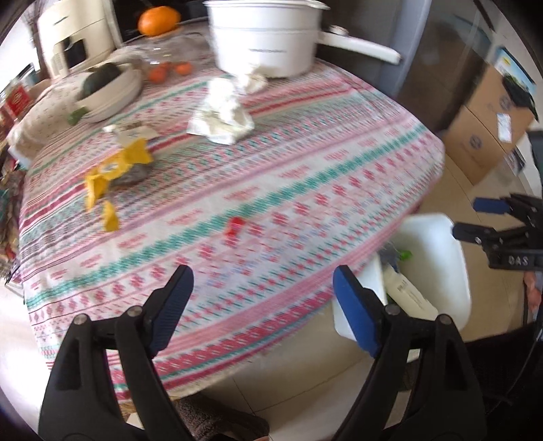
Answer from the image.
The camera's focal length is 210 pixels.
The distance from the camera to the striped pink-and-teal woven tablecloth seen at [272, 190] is 24 cm.
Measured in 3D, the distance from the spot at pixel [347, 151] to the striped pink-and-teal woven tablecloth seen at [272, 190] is 13 cm.
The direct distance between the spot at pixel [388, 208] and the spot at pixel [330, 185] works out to 8 cm.
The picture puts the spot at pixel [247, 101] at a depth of 32 cm.
